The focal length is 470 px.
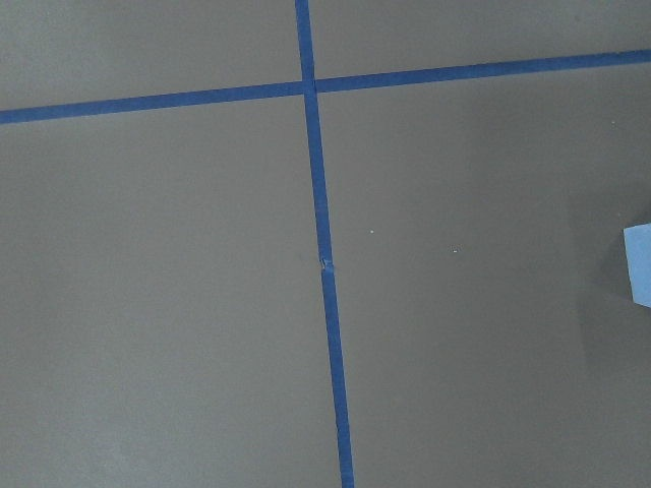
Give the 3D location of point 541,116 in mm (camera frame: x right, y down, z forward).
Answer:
(164, -99, 360)

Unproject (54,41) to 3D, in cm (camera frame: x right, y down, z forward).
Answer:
(-20.6, -15.6, 35.7)

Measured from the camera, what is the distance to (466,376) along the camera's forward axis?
1.216 ft

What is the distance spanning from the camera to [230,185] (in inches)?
14.28

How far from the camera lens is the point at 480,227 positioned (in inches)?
14.35

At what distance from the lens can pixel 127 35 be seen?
1.171ft

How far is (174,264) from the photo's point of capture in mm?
366

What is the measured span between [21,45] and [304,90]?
8.58 inches

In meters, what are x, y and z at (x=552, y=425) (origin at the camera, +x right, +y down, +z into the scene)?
(0.179, 0.141, 0.373)

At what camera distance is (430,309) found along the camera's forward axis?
36.8cm

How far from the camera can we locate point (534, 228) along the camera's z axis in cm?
36.5

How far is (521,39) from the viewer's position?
0.357 meters

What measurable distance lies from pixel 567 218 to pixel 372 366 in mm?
189

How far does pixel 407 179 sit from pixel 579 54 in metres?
0.161

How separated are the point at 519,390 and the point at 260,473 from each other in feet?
0.700

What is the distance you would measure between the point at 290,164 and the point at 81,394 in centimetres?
24.3

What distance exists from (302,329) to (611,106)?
0.292 m

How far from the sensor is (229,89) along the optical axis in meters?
0.359
